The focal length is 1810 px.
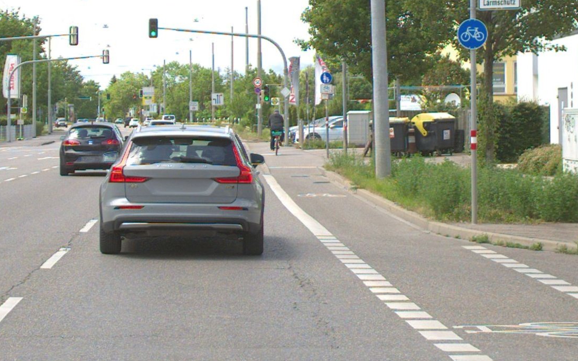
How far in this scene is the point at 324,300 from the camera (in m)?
15.2

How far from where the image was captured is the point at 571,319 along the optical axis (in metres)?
13.9

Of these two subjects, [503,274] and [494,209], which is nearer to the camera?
[503,274]

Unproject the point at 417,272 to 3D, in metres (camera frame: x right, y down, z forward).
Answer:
(1.27, 0.91, 18.06)

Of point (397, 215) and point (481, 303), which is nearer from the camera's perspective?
point (481, 303)

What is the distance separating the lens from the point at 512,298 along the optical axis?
50.7ft

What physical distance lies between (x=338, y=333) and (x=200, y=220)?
6373 millimetres

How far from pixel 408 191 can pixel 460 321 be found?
19128mm

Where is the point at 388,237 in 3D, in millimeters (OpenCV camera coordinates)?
(1301, 736, 23768)

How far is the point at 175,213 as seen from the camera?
1906 cm

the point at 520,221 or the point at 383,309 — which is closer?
the point at 383,309

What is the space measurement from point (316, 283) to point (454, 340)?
14.2ft

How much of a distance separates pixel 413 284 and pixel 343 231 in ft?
26.6

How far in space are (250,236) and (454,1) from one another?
10008mm

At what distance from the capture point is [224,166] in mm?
19131

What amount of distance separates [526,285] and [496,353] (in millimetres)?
5159

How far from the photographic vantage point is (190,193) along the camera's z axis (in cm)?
1911

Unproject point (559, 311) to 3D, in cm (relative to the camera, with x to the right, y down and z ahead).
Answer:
(214, 103, 1448)

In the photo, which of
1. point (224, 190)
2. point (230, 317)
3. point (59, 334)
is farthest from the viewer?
point (224, 190)

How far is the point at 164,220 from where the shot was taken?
19141mm

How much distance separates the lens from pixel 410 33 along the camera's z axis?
48089mm

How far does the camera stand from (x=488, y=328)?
13.2 meters

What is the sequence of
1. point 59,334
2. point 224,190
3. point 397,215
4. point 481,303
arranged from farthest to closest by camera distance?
point 397,215
point 224,190
point 481,303
point 59,334
